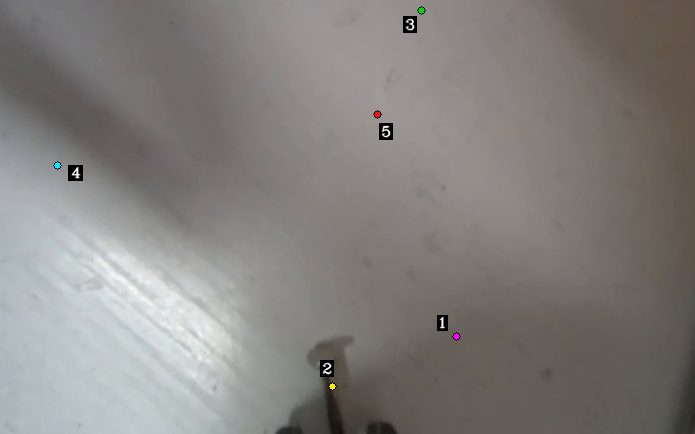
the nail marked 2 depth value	7.5 cm
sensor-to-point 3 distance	6.4 cm
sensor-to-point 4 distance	6.7 cm
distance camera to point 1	7.4 cm
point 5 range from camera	6.7 cm
